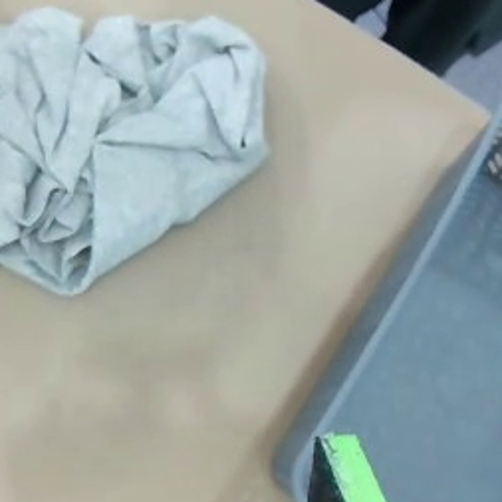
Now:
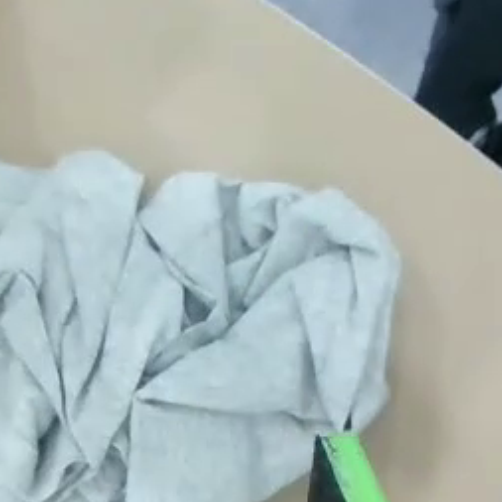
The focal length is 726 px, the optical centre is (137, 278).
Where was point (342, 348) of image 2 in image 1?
[232, 101]
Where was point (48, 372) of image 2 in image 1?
[29, 139]
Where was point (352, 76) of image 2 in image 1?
out of view
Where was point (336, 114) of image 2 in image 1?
out of view
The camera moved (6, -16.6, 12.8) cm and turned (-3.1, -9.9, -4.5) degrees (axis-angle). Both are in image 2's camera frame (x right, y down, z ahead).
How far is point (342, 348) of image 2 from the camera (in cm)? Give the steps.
Match in image 1: (232, 101)
Lens distortion: too large to triangulate
Estimated depth ≈ 31.6 cm
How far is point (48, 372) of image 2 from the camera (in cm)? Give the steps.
Match in image 1: (29, 139)
Lens distortion: small
With the camera's turn undone = (29, 139) rotated by (3.1, 9.9, 4.5) degrees = (167, 96)
Parallax in y = 96 − 372 = -276 px
Pixels from centre = 96 − 278 = -182 px
Depth = (focal length × move down − pixels from centre × move ahead) ÷ parallax = (726 × (-16.6) − (-182) × 12.8) ÷ (-276) = (-12051.6 − (-2329.6)) ÷ (-276) = -9722 ÷ (-276) = 35.2 cm
